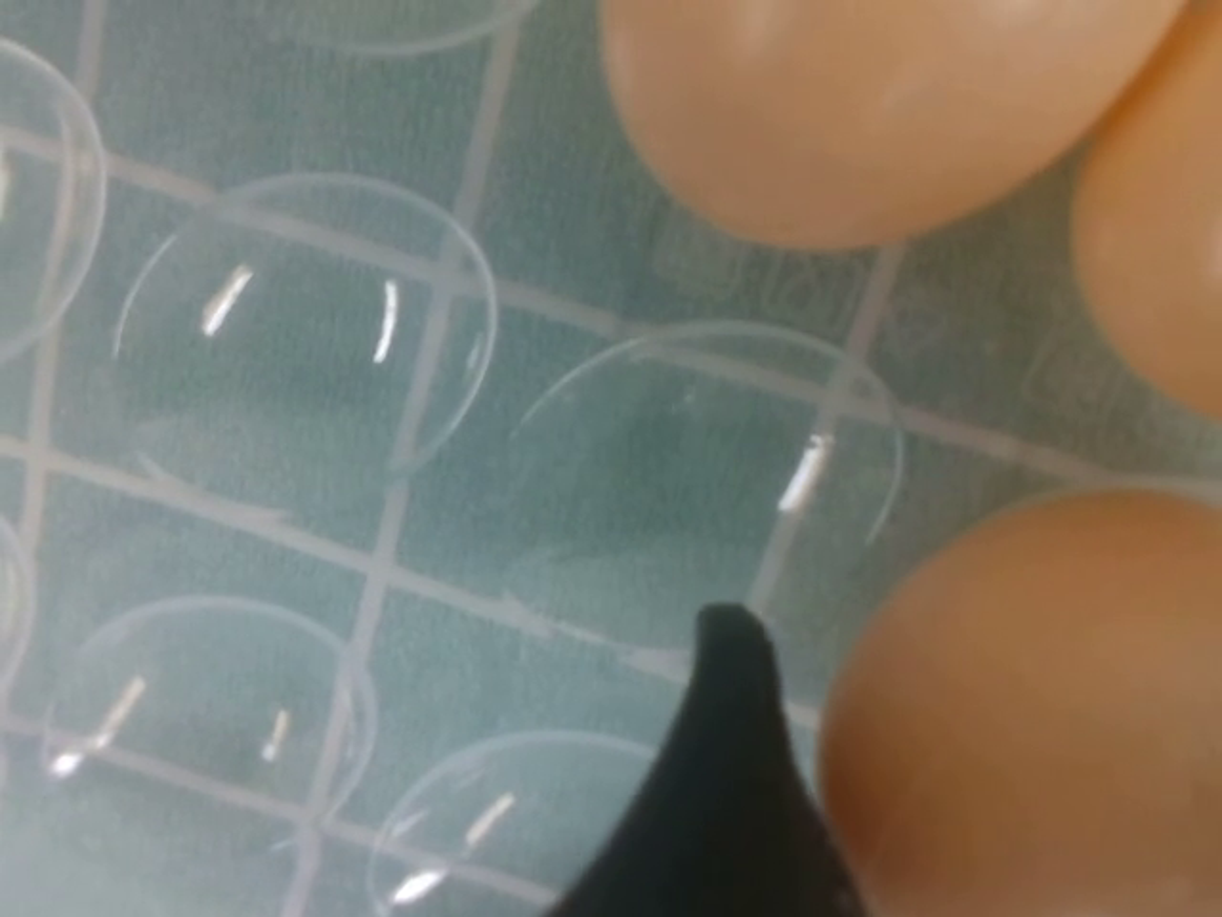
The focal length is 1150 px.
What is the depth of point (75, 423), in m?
0.154
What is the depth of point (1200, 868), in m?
0.094
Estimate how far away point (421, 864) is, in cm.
16.4
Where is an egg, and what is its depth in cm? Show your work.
Position in the image: (808, 123)
Endpoints: (625, 124), (1091, 124)
Apparent size = 1091 - 625 = 466 px
Real size ≈ 3.8 cm
Distance from the camera = focal length * real size / apparent size = 1150 * 3.8 / 466 = 9.4 cm
